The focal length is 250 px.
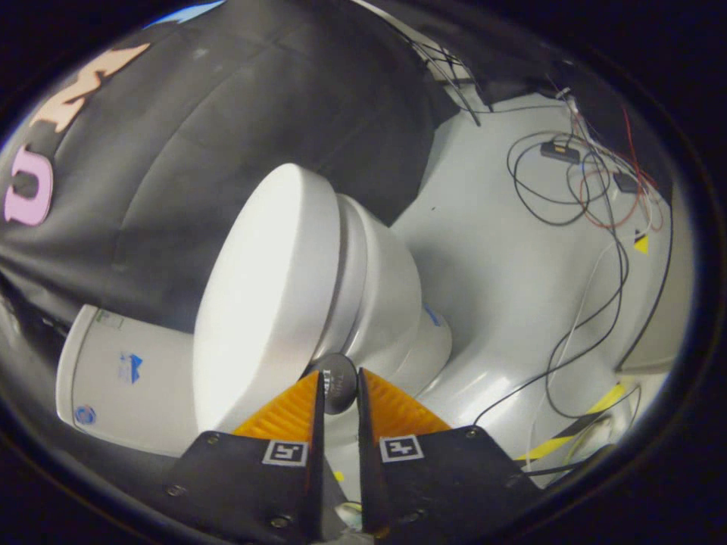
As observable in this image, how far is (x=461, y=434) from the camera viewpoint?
0.065 metres

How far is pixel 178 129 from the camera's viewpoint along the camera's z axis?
365mm

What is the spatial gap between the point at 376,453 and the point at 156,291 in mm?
824

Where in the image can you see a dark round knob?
(336,381)

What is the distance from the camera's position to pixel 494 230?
515 mm

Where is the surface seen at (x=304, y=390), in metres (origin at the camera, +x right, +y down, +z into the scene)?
(-0.029, 0.069, 0.110)

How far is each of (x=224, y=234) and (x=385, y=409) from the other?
652 mm

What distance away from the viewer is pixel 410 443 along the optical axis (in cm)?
6.3

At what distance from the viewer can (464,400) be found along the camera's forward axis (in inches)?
15.74

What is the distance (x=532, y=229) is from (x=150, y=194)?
893 millimetres

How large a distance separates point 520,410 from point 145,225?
37.54 inches

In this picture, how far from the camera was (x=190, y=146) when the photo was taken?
1.341 feet

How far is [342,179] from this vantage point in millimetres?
650

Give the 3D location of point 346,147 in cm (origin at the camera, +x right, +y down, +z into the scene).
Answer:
(-3.7, -39.2, 59.8)

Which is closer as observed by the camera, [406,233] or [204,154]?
[204,154]

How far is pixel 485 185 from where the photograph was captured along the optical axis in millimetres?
577

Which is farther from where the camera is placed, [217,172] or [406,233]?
[406,233]

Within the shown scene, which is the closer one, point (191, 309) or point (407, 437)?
point (407, 437)

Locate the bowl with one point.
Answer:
(391, 303)
